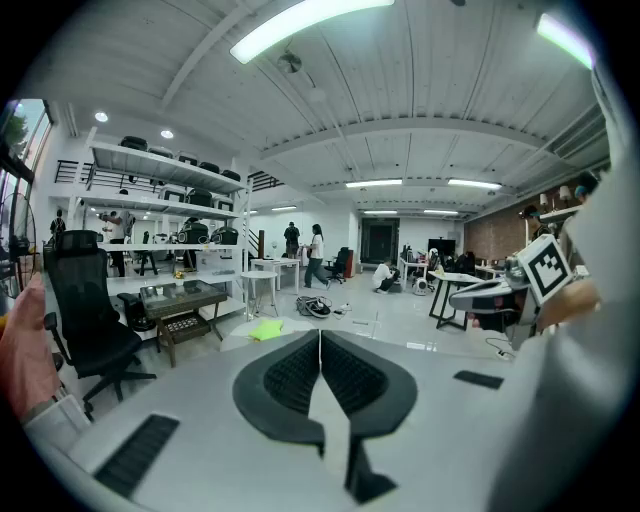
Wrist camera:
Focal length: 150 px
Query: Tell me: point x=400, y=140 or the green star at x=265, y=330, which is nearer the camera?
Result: The closer one is the green star at x=265, y=330.
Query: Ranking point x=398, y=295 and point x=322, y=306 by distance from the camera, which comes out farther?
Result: Point x=398, y=295 is farther.
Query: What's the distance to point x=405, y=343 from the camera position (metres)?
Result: Somewhere near 1.53 m.
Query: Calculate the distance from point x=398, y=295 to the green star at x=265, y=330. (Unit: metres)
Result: Somewhere around 3.31 m.
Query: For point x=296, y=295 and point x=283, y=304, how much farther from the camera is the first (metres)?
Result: It's 0.57 m deeper.
